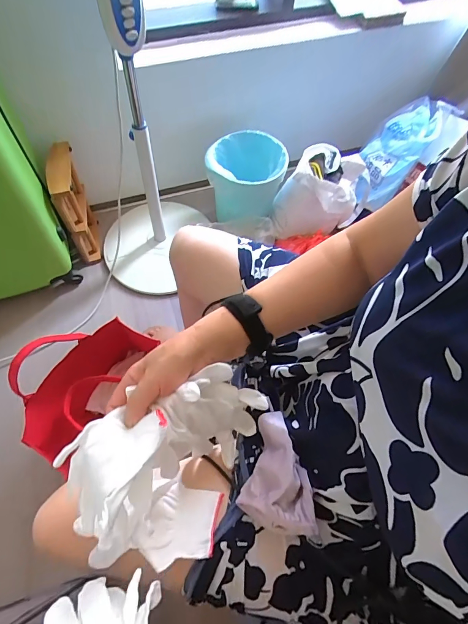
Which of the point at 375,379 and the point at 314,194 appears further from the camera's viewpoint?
the point at 314,194

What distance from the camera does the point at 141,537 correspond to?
0.383 meters

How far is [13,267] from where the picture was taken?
0.955 meters

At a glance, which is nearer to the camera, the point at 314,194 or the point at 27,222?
the point at 27,222

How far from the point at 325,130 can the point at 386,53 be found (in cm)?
29.8

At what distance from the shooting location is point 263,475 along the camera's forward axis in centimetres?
37.8

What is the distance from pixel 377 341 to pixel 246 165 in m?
0.940

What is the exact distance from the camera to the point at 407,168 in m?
1.105

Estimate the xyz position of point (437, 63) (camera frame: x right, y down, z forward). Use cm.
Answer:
(65.2, -80.1, 118.5)

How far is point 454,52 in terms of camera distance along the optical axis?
1177 mm

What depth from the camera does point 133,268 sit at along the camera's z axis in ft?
3.761

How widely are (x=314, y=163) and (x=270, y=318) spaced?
76.7 cm

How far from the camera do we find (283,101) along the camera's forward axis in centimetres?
124.8

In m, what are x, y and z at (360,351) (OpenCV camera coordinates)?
(0.093, 0.029, 0.273)

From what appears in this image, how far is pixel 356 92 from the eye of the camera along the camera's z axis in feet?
4.088

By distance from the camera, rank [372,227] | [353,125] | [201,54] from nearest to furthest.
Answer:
1. [372,227]
2. [201,54]
3. [353,125]

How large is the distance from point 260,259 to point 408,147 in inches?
33.19

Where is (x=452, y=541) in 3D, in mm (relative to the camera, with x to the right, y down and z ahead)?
(114, 120, 196)

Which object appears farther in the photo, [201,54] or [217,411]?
[201,54]

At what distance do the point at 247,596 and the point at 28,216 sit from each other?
88.7 centimetres

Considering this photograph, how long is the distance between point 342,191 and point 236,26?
1.788 ft

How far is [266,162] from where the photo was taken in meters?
1.108

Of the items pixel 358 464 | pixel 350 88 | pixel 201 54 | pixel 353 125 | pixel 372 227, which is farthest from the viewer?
pixel 353 125
